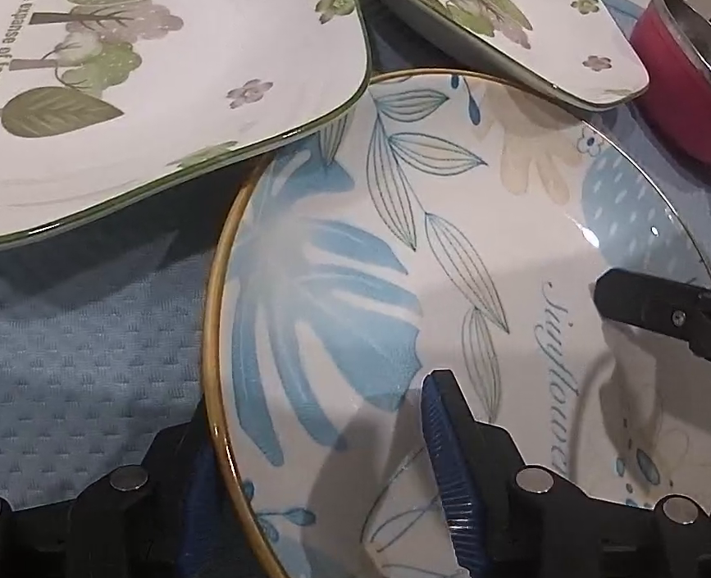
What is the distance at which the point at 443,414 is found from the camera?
10.9cm

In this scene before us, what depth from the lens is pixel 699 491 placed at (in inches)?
5.66

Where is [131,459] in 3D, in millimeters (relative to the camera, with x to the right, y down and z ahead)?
(-52, 41, 105)

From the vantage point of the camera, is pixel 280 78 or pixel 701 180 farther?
pixel 701 180

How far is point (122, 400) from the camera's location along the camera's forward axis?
0.357 feet

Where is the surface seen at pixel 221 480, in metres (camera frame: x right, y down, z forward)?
(-0.027, 0.040, 0.096)

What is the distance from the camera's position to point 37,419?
9.9 cm

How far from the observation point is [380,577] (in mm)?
108

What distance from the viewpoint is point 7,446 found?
0.094 meters

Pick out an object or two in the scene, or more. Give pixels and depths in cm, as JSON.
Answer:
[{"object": "round blue-leaf plate", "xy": [419, 265], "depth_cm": 15.0}, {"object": "large white flower plate", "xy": [75, 67], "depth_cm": 12.9}]

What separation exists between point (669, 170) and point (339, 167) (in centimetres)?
21.5

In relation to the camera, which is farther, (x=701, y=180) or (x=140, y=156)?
(x=701, y=180)

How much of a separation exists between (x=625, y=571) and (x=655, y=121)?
26.1 cm

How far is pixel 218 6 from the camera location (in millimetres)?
158

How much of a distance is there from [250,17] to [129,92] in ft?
0.174

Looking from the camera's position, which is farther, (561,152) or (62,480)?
(561,152)

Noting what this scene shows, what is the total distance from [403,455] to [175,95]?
123 millimetres

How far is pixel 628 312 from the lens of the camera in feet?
0.531
